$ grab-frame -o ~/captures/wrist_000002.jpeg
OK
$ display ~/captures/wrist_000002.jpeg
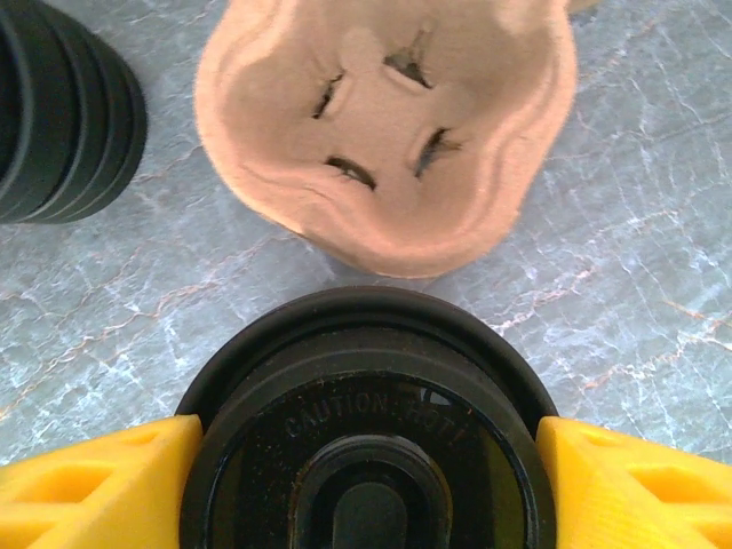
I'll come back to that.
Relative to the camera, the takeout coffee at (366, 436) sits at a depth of 79mm.
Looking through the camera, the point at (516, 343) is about 207mm away.
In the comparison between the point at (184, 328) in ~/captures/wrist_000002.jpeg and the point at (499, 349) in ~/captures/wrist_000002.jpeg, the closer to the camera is the point at (499, 349) in ~/captures/wrist_000002.jpeg.
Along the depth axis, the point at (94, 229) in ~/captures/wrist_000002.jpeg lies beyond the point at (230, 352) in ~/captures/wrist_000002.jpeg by 107mm.
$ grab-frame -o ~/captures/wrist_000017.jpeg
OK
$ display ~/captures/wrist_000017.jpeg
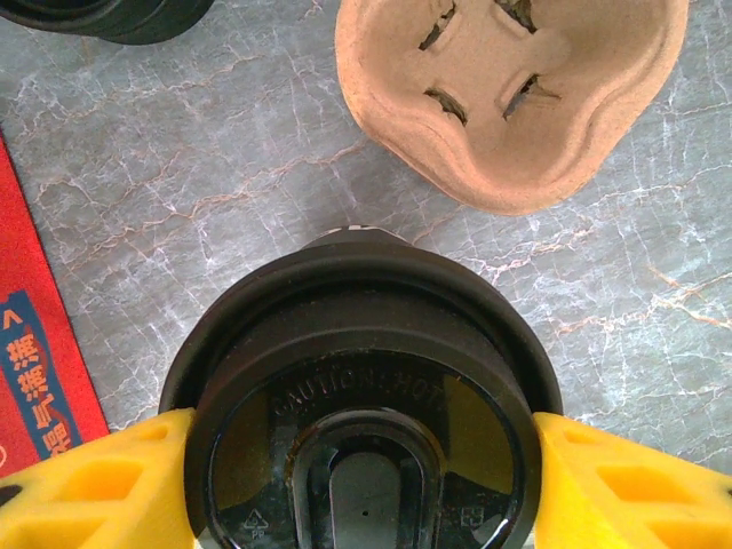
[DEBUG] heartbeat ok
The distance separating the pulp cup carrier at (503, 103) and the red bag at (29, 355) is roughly 245mm.
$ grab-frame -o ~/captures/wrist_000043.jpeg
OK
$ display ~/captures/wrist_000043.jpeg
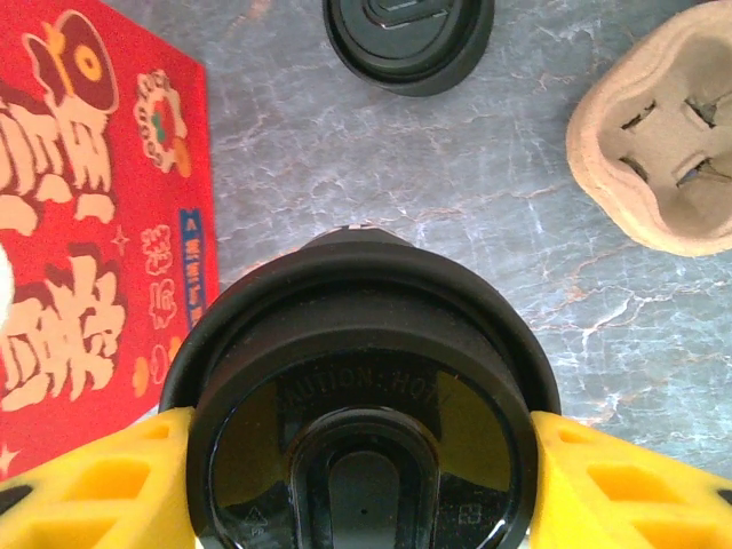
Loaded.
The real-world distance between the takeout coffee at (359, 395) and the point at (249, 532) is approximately 35mm.
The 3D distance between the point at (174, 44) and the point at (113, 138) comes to 118mm.
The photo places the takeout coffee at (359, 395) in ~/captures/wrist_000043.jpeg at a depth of 79mm.
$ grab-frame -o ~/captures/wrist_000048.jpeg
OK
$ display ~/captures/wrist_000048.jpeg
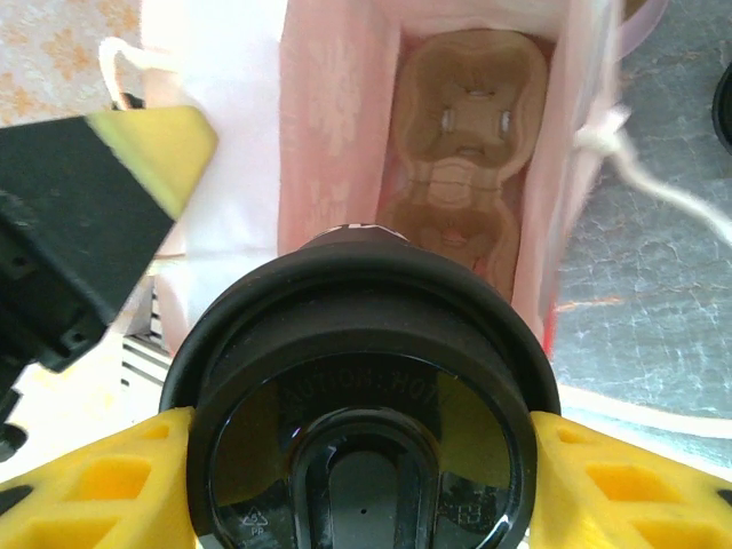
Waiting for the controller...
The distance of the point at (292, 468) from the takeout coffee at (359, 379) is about 21mm.
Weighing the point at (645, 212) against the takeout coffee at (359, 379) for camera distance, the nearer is the takeout coffee at (359, 379).
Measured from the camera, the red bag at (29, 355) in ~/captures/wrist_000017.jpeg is 209mm away.
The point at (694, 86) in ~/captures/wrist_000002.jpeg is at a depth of 207mm.
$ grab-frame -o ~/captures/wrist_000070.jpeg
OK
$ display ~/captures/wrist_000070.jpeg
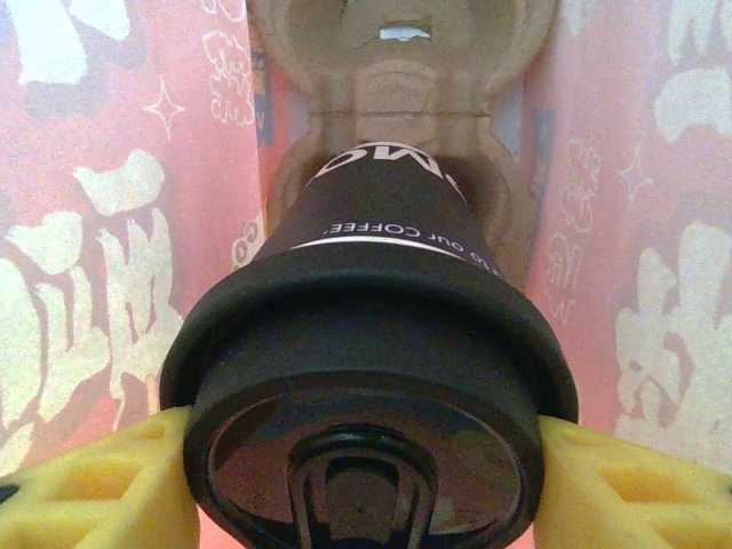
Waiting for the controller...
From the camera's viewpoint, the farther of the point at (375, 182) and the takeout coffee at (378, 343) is the point at (375, 182).
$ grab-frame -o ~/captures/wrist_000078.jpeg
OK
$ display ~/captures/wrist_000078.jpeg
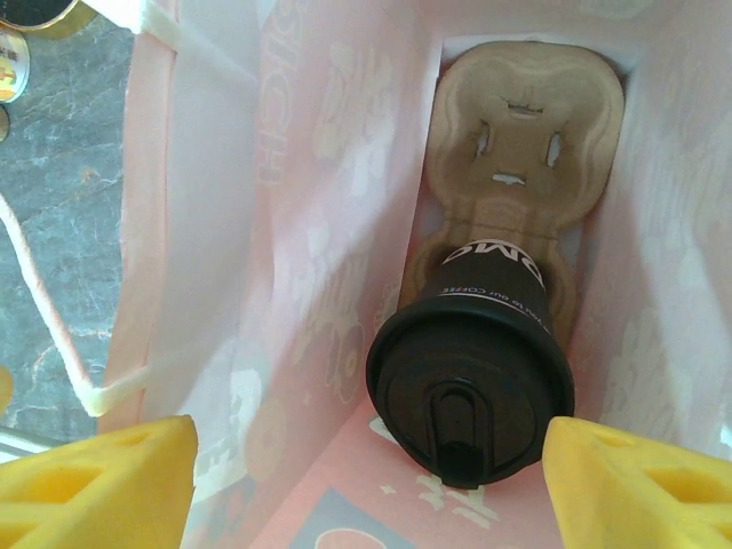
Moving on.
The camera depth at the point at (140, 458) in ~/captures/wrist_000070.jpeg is 72mm.
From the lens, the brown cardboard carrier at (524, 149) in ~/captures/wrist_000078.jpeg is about 288mm away.
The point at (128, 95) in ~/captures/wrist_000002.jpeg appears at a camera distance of 186mm.
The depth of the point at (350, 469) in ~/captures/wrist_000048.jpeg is 80mm.
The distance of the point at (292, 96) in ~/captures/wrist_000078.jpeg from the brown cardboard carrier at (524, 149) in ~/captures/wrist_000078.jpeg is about 205mm.
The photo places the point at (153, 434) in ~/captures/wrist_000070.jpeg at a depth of 81mm.
